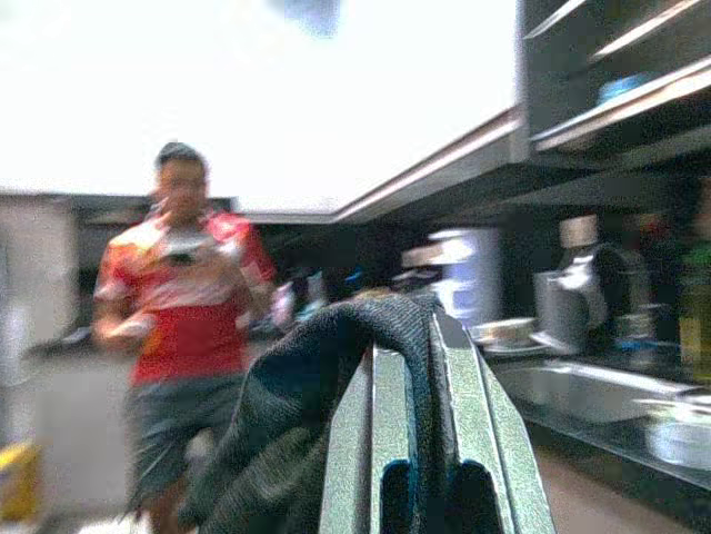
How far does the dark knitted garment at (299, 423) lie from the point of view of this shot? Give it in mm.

109 mm

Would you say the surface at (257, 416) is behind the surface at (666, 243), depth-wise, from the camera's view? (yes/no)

no

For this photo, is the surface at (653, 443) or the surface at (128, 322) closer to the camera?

the surface at (653, 443)

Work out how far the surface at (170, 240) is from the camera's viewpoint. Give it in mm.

1211 mm

